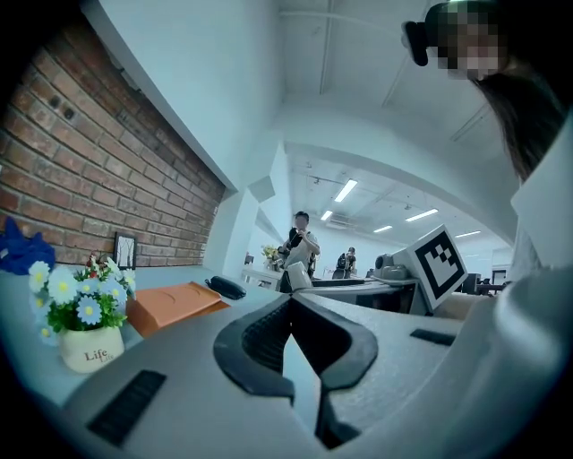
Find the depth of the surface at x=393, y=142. About 121.4 cm.
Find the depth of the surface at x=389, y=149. About 120.2 cm.
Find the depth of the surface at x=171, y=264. About 66.3 cm.
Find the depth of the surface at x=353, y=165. About 137.5 cm.
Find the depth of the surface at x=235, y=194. About 107.7 cm.
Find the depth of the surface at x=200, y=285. About 40.5 cm.
